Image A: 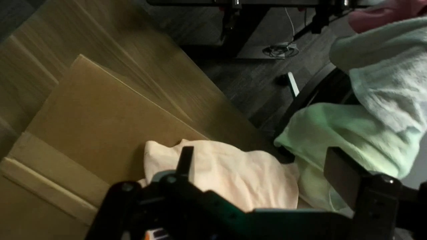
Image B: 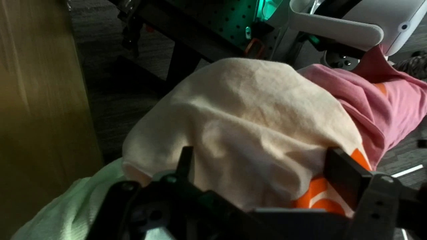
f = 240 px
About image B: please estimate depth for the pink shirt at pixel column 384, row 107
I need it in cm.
Seen from the camera, the pink shirt at pixel column 384, row 107 lies at a depth of 25.2 centimeters.
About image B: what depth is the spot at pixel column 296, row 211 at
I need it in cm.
The depth of the spot at pixel column 296, row 211 is 9.7 centimeters.
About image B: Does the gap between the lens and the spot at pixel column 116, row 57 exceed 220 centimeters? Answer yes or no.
no
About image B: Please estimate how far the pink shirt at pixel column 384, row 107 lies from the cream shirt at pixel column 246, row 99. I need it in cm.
The straight-line distance between the pink shirt at pixel column 384, row 107 and the cream shirt at pixel column 246, row 99 is 17.3 centimeters.
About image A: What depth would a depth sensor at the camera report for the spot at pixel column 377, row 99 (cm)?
The z-distance from the camera to the spot at pixel column 377, row 99 is 33.4 centimeters.
